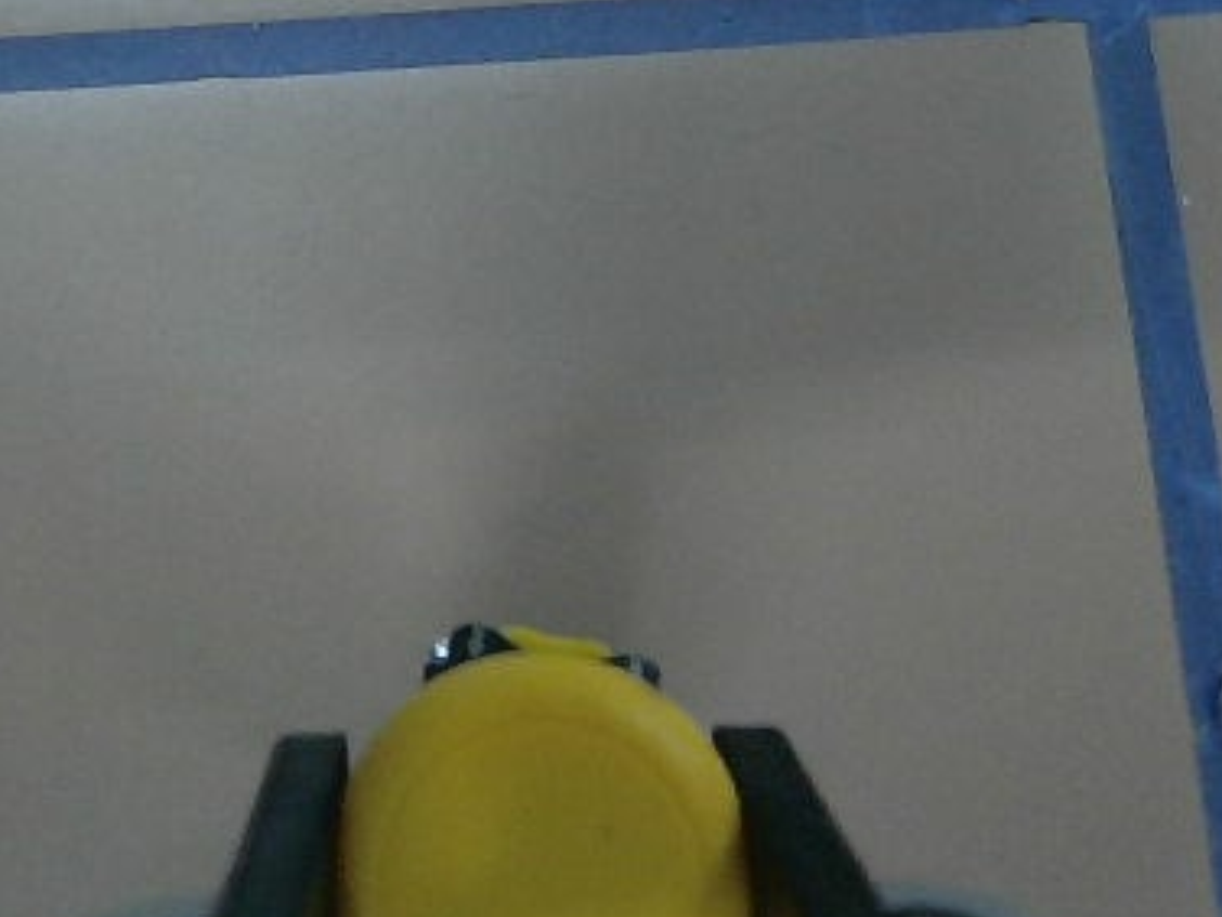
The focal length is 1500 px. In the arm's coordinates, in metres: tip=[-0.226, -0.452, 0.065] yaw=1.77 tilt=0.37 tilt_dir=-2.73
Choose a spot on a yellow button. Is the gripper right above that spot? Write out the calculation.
Yellow button: pixel (547, 908)
Where the gripper would land: (527, 838)
Offset right in the image ≈ 0.002 m
Offset up in the image ≈ -0.005 m
Image right, in the arm's axes = (cos(yaw), sin(yaw)) = (cos(1.77), sin(1.77)) = (-0.198, 0.980)
Image up, in the arm's axes = (-sin(yaw), cos(yaw)) = (-0.980, -0.198)
Move = offset right × image right + offset up × image up = 0.002 × (-0.198, 0.980) + (-0.005) × (-0.980, -0.198) = (0.005, 0.003) m
Target = tip + move = (-0.226, -0.452) + (0.005, 0.003) = (-0.221, -0.449) m
Length of the move = √(0.005² + 0.003²) = 0.006 m
Lined up (within 0.02 m)? 0.006 < 0.02, so yes
